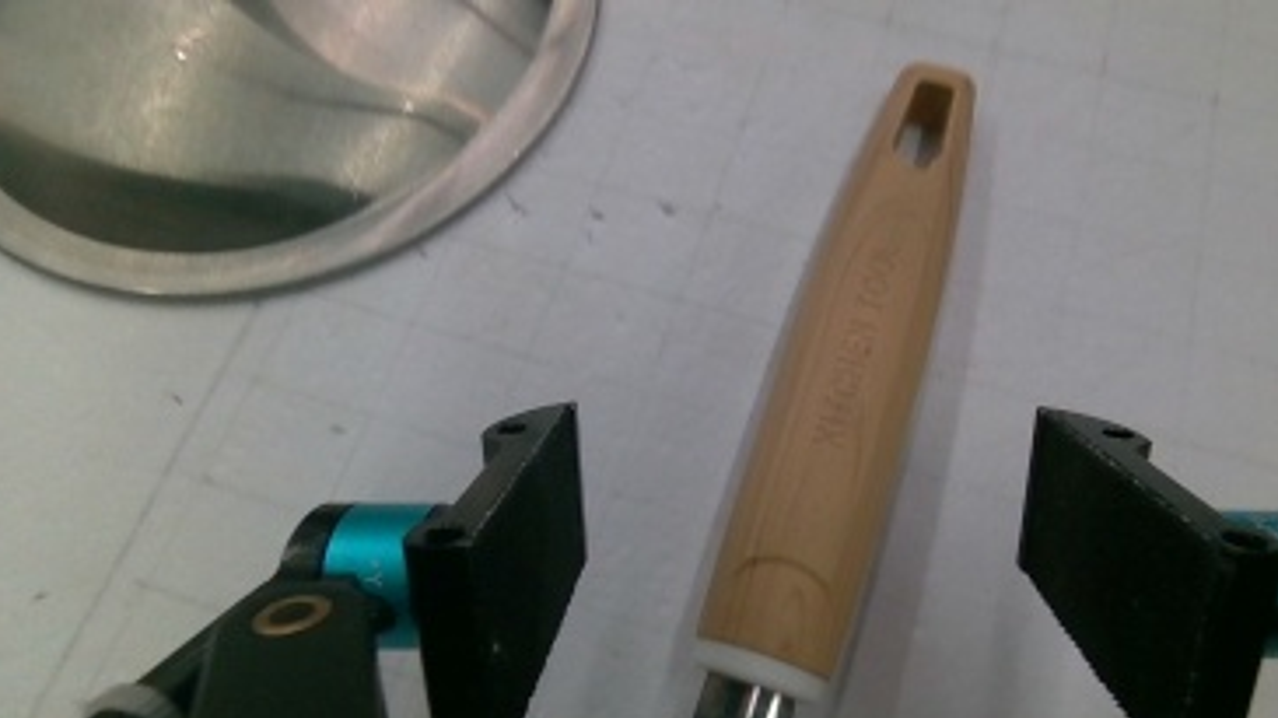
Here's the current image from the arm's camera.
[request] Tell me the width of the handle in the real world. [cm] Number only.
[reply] 2.3
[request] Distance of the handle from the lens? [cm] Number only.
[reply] 11.2
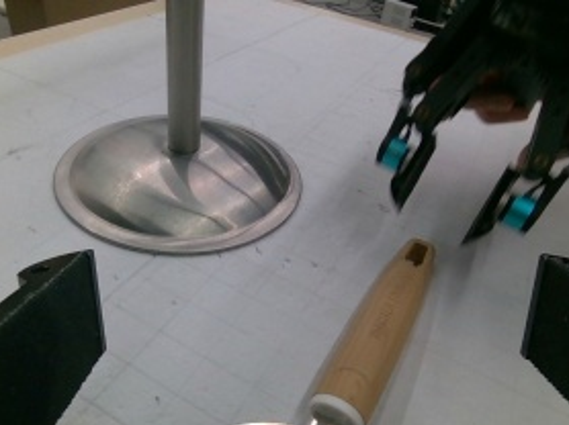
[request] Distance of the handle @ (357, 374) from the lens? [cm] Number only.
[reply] 16.1
